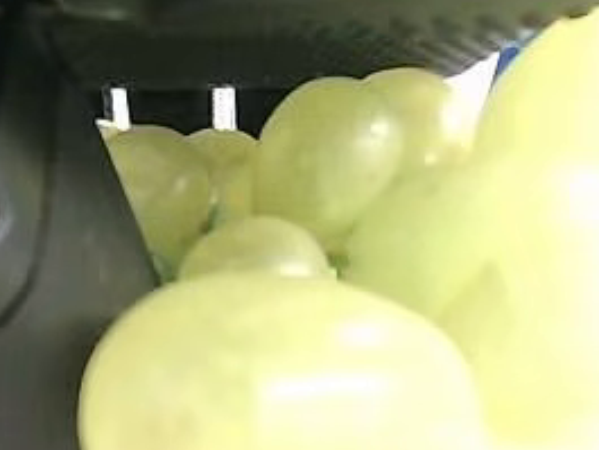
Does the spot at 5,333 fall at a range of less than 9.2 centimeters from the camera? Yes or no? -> Yes.
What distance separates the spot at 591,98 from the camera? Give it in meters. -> Approximately 0.085 meters.
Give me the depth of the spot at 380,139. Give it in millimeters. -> Approximately 87 millimeters.
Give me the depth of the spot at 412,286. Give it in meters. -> Approximately 0.074 meters.
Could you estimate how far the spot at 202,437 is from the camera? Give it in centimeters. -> Approximately 5.3 centimeters.
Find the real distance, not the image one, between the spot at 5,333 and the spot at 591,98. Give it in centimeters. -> Approximately 7.0 centimeters.
